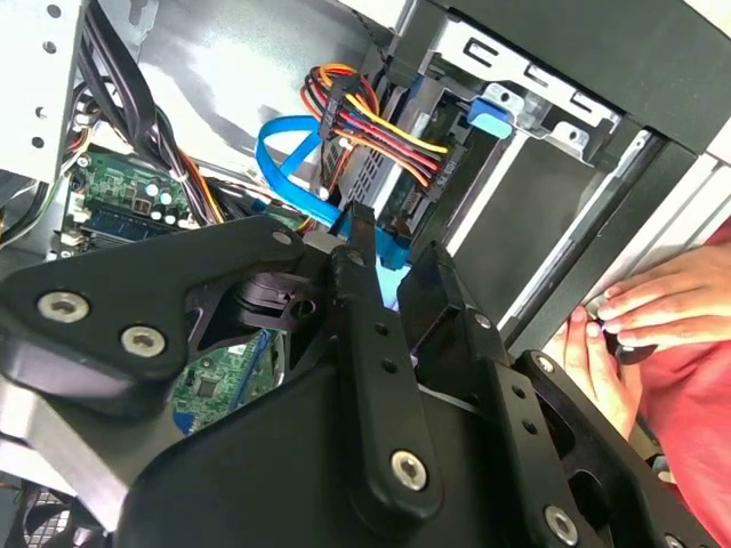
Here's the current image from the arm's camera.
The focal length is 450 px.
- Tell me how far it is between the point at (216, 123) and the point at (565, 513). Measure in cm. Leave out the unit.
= 30.5
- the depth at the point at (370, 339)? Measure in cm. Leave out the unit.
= 8.9
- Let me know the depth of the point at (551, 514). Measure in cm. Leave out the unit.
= 6.8
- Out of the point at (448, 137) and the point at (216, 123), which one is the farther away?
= point at (216, 123)
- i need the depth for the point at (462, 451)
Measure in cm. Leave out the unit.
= 8.3
